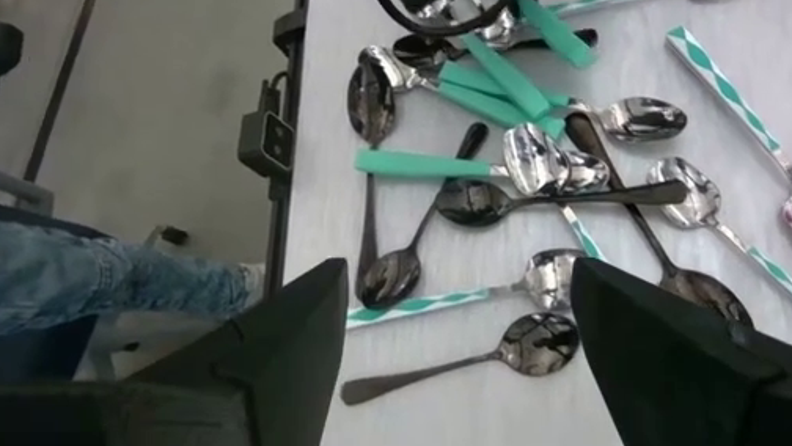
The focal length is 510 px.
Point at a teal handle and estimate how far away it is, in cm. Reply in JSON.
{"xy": [398, 164], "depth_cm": 40.8}
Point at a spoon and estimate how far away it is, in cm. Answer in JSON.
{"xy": [538, 346], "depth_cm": 32.9}
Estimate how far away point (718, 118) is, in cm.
35.9
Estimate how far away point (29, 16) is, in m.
2.35
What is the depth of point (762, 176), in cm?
33.6
